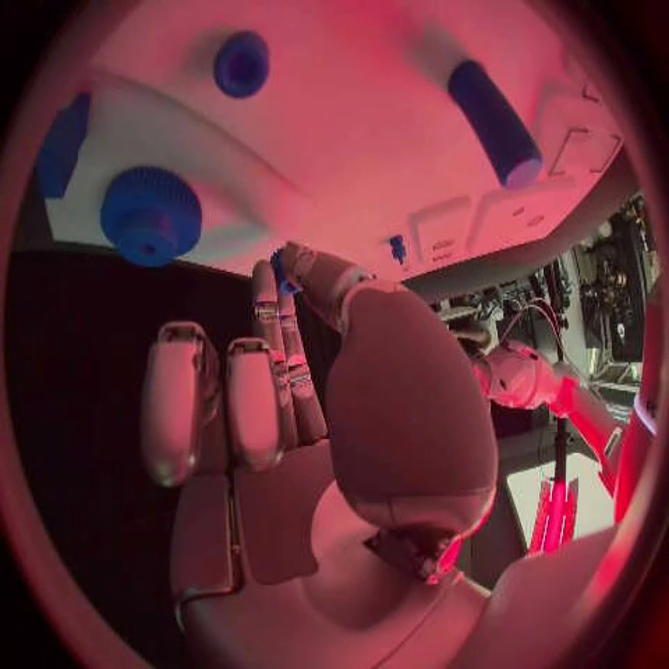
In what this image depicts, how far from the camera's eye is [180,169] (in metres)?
0.062

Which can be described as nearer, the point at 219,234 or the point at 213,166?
the point at 213,166

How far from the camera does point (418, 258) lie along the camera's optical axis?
226 millimetres

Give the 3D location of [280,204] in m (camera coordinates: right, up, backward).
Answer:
(-0.031, 0.067, -0.109)

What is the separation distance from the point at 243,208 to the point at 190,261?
2.98 inches

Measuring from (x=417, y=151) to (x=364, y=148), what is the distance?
0.098ft

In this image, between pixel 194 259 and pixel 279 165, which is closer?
pixel 279 165

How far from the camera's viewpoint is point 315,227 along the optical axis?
0.458 ft

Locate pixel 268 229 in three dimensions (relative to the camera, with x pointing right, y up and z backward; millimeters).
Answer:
(-45, 63, -129)

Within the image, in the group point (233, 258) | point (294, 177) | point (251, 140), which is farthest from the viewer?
point (233, 258)

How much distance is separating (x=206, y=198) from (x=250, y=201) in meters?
0.027

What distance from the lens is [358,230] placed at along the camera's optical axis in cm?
15.4

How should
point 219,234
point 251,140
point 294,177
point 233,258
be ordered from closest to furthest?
point 251,140
point 294,177
point 219,234
point 233,258

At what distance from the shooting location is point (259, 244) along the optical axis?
0.476ft

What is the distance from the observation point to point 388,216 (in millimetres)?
138

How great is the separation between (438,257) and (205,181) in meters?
0.250

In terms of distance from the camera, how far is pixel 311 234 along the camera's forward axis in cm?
14.7

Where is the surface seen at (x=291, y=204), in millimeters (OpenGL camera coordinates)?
(-24, 67, -110)

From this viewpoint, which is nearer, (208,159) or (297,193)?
(208,159)

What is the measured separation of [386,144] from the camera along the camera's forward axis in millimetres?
73

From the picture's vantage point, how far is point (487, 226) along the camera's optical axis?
145 millimetres
